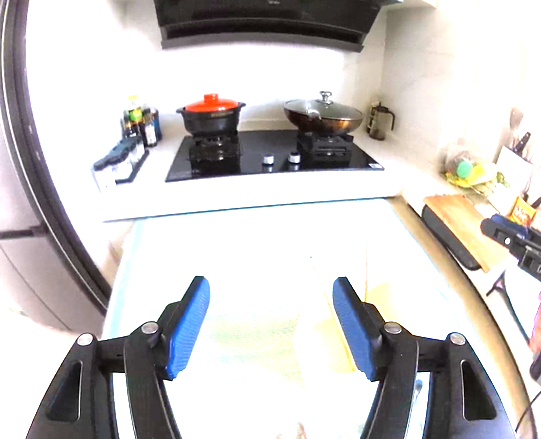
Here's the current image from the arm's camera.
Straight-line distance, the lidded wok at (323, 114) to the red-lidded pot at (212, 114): 0.37 m.
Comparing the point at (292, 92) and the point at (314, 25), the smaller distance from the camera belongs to the point at (314, 25).
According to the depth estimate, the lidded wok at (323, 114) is 0.72 m from the camera.
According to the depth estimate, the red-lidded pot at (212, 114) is 0.69 m from the camera.
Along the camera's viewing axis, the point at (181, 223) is 0.60 m out.
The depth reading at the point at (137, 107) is 0.79 m.
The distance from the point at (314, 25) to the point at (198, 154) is 0.71 m.
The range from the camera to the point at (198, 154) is 0.77 m.
